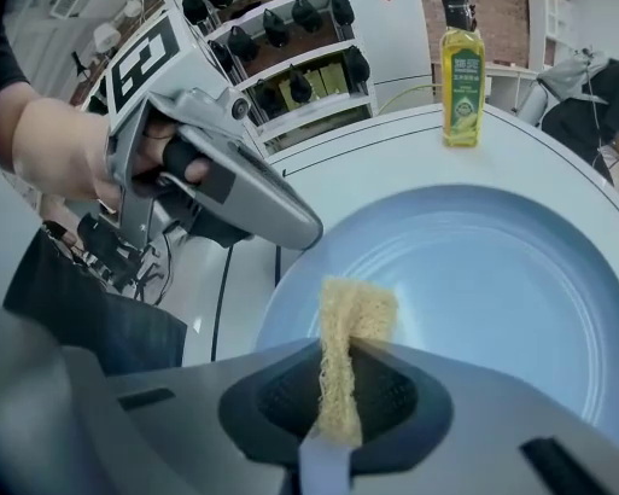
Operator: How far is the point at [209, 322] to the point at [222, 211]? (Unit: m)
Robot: 0.141m
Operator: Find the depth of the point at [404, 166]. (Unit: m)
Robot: 0.200m
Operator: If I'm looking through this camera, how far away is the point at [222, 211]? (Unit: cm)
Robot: 10.3cm
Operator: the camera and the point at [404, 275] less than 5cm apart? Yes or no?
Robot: no
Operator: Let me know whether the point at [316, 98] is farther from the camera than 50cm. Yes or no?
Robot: yes
